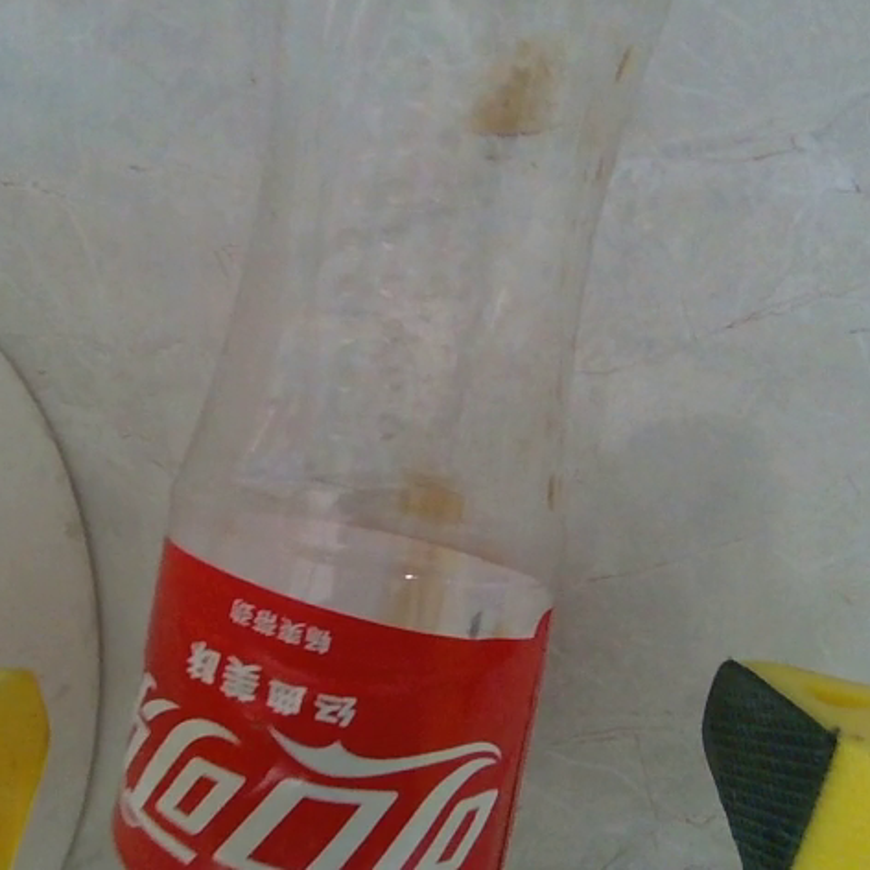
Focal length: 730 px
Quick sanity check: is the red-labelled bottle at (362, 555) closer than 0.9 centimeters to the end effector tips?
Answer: no
